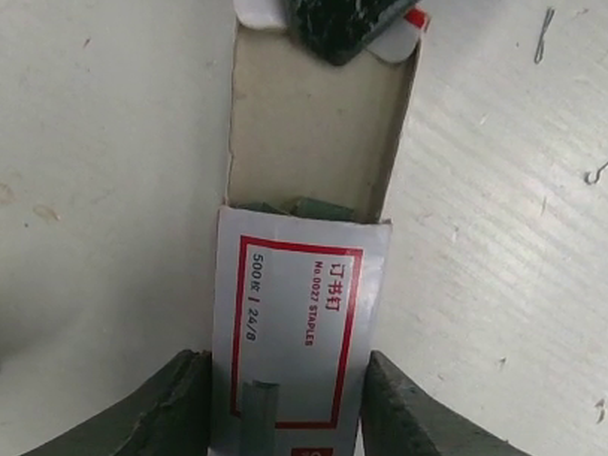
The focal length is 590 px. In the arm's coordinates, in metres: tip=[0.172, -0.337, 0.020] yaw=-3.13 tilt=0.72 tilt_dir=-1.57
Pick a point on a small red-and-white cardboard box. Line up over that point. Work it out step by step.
Small red-and-white cardboard box: at (315, 126)
Spot straight below the gripper: (284, 363)
Gap right in the picture: about 0.007 m
Gap up in the picture: about 0.056 m
Picture right, in the arm's axes = (cos(yaw), sin(yaw)) = (cos(-3.13), sin(-3.13)) = (-1.000, -0.012)
Picture up, in the arm's axes = (-sin(yaw), cos(yaw)) = (0.012, -1.000)
Move = gap right * picture right + gap up * picture up = 0.007 * (-1.000, -0.012) + 0.056 * (0.012, -1.000) = (-0.006, -0.056) m
New position = tip + move = (0.172, -0.337) + (-0.006, -0.056) = (0.166, -0.393) m
Length of the move = sqrt((-0.006)^2 + (-0.056)^2) = 0.056 m
Lined up before the move (within 0.02 m)? 0.056 >= 0.02, so no
